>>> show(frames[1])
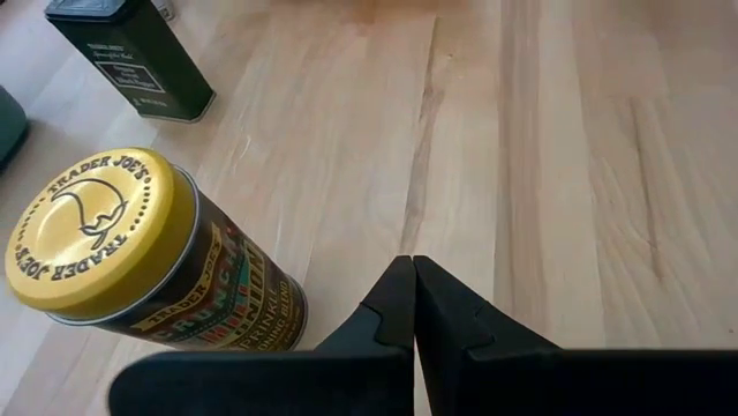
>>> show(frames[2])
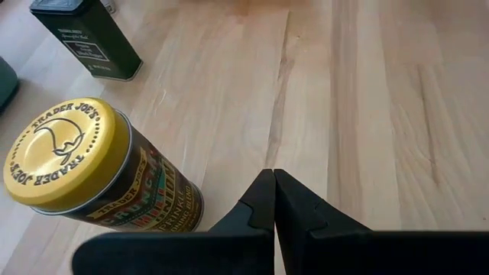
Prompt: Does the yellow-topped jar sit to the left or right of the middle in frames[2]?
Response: Left

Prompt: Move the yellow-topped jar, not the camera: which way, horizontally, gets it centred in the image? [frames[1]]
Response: Right

